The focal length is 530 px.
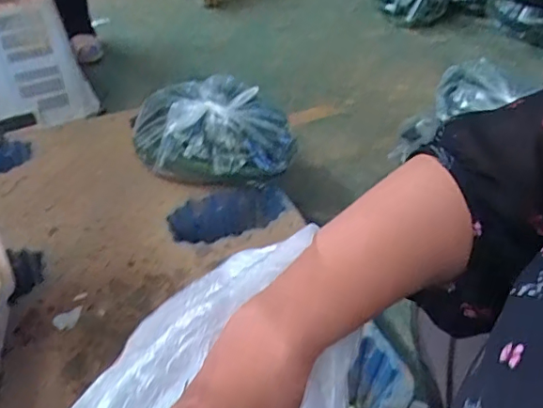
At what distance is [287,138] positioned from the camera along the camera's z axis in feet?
3.625

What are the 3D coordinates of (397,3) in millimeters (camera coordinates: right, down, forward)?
(491, -780, 2062)

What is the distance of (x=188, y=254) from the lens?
0.981 metres

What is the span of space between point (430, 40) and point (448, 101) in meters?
1.348

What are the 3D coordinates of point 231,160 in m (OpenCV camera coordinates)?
(-0.079, -0.086, 1.047)

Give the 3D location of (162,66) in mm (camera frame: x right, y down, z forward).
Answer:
(-341, -429, 1653)

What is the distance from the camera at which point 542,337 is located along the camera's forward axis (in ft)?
0.655

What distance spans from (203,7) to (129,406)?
7.486 feet

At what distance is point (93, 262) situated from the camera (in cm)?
97.0

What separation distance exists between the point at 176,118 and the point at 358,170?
60.4 cm

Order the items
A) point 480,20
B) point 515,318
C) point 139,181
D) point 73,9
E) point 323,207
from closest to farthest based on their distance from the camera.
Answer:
point 515,318
point 139,181
point 323,207
point 73,9
point 480,20

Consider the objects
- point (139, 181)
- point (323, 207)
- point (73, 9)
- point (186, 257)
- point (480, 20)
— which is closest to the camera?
point (186, 257)

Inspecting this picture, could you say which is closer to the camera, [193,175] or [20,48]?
[193,175]

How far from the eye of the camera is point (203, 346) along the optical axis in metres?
0.224

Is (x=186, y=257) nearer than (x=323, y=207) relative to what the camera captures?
Yes

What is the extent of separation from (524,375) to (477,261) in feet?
0.358

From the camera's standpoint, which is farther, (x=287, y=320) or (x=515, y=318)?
(x=287, y=320)

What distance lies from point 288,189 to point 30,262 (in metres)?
0.649

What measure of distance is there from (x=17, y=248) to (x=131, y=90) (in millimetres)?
899

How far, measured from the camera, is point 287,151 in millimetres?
1096

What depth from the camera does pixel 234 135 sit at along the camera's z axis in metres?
1.032

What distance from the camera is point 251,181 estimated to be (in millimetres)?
1079

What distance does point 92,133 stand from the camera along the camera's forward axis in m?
1.326
